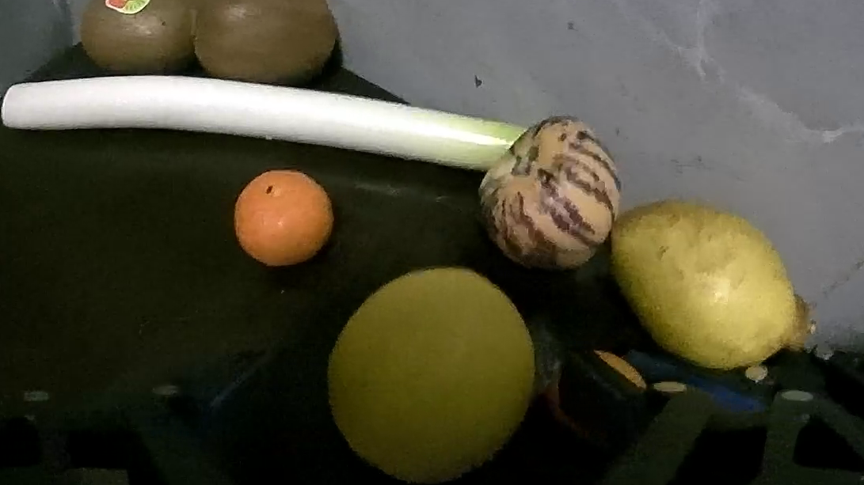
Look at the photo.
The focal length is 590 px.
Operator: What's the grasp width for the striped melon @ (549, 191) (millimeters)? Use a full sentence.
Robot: The striped melon @ (549, 191) is approximately 49mm in width.
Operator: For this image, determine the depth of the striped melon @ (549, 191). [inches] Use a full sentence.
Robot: In camera coordinates, the striped melon @ (549, 191) has a depth of 7.2in.
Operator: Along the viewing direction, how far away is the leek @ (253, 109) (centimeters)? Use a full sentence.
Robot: The camera sees the leek @ (253, 109) at a depth of 22.6cm.
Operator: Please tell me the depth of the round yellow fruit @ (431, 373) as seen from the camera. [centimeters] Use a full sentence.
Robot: The camera is separated from the round yellow fruit @ (431, 373) by 13.0cm.
